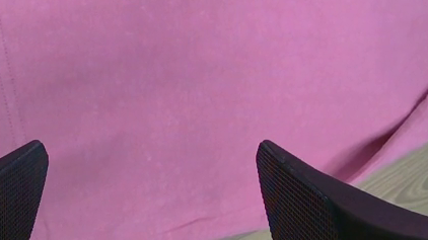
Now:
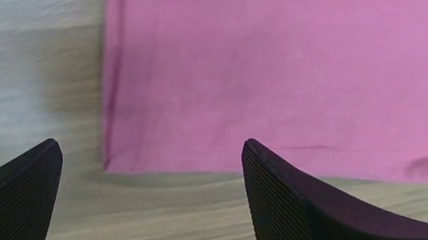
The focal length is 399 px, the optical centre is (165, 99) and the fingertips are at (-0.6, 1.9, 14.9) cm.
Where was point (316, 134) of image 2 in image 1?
[189, 211]
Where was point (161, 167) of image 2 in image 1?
out of view
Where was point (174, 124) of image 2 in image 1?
out of view
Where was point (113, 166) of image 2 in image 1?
out of view
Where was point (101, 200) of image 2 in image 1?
out of view
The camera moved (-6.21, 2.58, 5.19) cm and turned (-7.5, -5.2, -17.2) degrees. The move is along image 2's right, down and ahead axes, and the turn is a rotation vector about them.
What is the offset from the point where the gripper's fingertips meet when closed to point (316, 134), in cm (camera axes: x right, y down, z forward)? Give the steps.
Same point in image 1: (189, 211)
Lens distortion: small
With the camera's turn undone = (189, 211) rotated by (7.5, 5.2, 17.2) degrees = (198, 165)
Parallax in x = 198 − 316 = -118 px
Pixels from centre = 198 − 165 = 33 px
Depth = (focal length × move right − pixels from centre × move ahead) ÷ parallax = (399 × (-6.21) − 33 × 5.19) ÷ (-118) = (-2477.79 − 171.27) ÷ (-118) = -2649.06 ÷ (-118) = 22.4 cm
Right of the camera = (x − centre x) × depth ÷ focal length = (316 − 165) × 22.4 ÷ 399 = 8.5 cm
Down from the camera = (y − centre y) × depth ÷ focal length = (134 − 99) × 22.4 ÷ 399 = 2.0 cm
Offset = (right, down, depth) − fingertips = (8.5, 2.0, 22.4) − (-0.6, 1.9, 14.9) = (9.1, 0.1, 7.5) cm
Would closing now pinch that exact spot? no
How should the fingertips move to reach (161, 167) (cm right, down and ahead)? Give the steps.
Same point in image 1: out of view, so can't triangulate
Depth ≈ 21.4 cm
Right of the camera = (x − centre x) × depth ÷ focal length = (161 − 165) × 21.4 ÷ 399 = -0.2 cm
Down from the camera = (y − centre y) × depth ÷ focal length = (167 − 99) × 21.4 ÷ 399 = 3.6 cm
Offset = (right, down, depth) − fingertips = (-0.2, 3.6, 21.4) − (-0.6, 1.9, 14.9) = (0.4, 1.7, 6.5) cm
Would closing now pinch that exact spot? no
